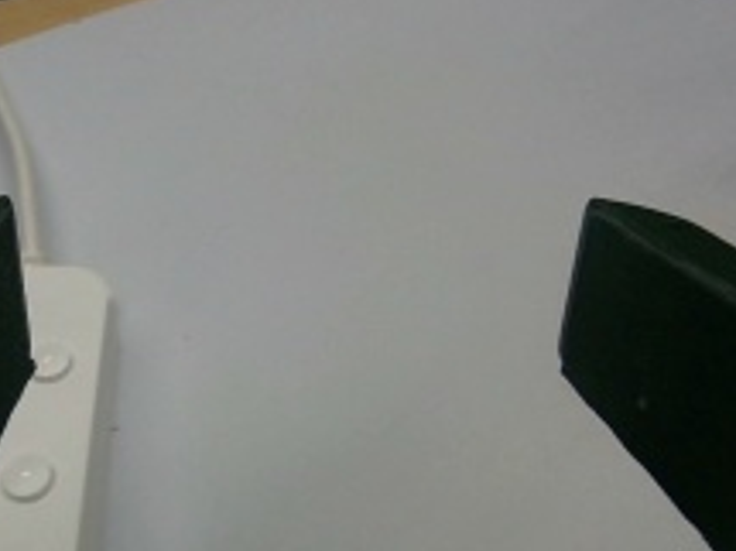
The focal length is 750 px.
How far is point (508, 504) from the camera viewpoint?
26.1 centimetres

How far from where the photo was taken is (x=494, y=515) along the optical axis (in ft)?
0.843

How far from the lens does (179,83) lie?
17.02 inches

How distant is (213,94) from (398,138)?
0.111m

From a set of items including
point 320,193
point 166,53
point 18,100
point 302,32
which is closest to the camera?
point 320,193

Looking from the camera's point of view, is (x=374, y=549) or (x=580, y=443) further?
(x=580, y=443)

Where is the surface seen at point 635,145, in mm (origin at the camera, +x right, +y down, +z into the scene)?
(143, -72, 437)

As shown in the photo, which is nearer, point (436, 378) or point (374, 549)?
point (374, 549)

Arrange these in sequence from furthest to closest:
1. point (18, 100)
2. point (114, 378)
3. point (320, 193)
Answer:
point (18, 100), point (320, 193), point (114, 378)

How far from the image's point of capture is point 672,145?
1.448 ft

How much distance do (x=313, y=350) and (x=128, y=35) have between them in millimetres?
288

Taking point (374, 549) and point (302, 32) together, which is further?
point (302, 32)

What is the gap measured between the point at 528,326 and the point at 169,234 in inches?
6.40

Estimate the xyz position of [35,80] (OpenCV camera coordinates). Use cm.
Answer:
(-19.8, -11.7, 41.8)

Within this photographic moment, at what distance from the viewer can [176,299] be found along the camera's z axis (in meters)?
0.307

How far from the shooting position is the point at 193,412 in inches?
10.53

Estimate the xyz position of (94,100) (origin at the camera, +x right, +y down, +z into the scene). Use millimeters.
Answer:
(-158, -101, 410)

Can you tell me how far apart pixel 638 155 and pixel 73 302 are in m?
0.314

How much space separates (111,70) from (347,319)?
0.239 metres

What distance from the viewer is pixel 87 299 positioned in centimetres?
25.2

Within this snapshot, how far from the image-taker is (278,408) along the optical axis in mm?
274

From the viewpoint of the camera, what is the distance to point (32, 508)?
196mm

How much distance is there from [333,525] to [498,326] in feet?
0.385
